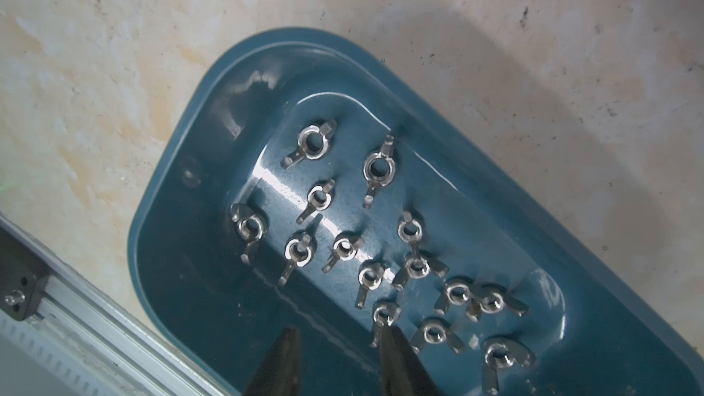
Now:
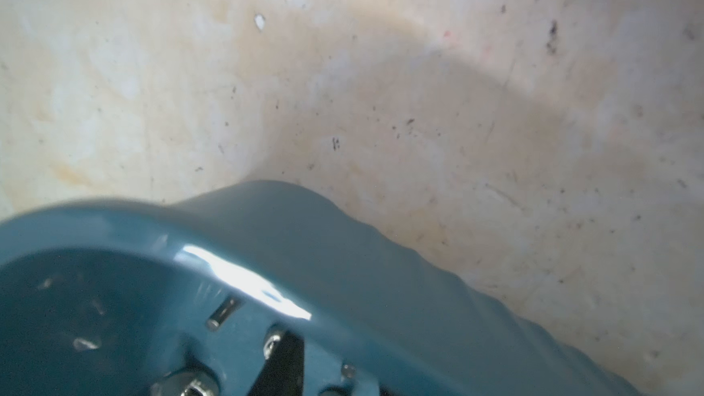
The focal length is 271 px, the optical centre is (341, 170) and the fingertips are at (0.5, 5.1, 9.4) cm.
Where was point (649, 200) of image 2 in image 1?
[562, 127]
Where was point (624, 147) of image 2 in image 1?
[552, 92]
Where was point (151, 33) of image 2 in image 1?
out of view
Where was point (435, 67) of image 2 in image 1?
[453, 22]
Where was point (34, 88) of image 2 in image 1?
out of view
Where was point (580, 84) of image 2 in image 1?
[535, 48]
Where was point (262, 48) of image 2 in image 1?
out of view
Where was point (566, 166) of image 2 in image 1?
[519, 98]
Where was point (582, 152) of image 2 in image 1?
[529, 91]
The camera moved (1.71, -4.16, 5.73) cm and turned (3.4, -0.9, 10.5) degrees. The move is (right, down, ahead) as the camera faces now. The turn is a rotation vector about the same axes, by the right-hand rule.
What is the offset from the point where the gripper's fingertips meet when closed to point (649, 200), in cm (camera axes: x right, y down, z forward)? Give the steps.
In image 1: (562, 127)
Lens distortion: small
With the camera's turn undone = (562, 127) rotated by (-3.4, 0.9, -10.5) degrees = (556, 103)
Parallax in y = 103 - 200 = -97 px
Pixels from centre = 103 - 170 = -67 px
Depth = (focal length * move down - pixels from centre * move ahead) / parallax = (271 * (-4.16) - (-67) * 5.73) / (-97) = (-1127.36 - (-383.91)) / (-97) = -743.45 / (-97) = 7.7 cm
Right of the camera = (x - centre x) * depth / focal length = (649 - 341) * 7.7 / 271 = 8.8 cm
Down from the camera = (y - centre y) * depth / focal length = (200 - 170) * 7.7 / 271 = 0.9 cm
Offset = (right, down, depth) - fingertips = (8.8, 0.9, 7.7) - (0.5, 5.1, 9.4) = (8.3, -4.2, -1.7) cm
Is that point where the fingertips would close? no
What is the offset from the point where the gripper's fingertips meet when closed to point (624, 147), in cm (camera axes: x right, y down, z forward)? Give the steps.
In image 1: (552, 92)
Lens distortion: small
With the camera's turn undone = (552, 92) rotated by (-3.4, 0.9, -10.5) degrees = (538, 71)
Parallax in x = 538 - 624 = -86 px
Pixels from centre = 538 - 341 = 197 px
Depth = (focal length * move right - pixels from centre * move ahead) / parallax = (271 * 1.71 - 197 * 5.73) / (-86) = (463.41 - 1128.81) / (-86) = -665.4 / (-86) = 7.7 cm
Right of the camera = (x - centre x) * depth / focal length = (624 - 341) * 7.7 / 271 = 8.0 cm
Down from the camera = (y - centre y) * depth / focal length = (147 - 170) * 7.7 / 271 = -0.7 cm
Offset = (right, down, depth) - fingertips = (8.0, -0.7, 7.7) - (0.5, 5.1, 9.4) = (7.5, -5.8, -1.7) cm
Is that point where the fingertips would close? no
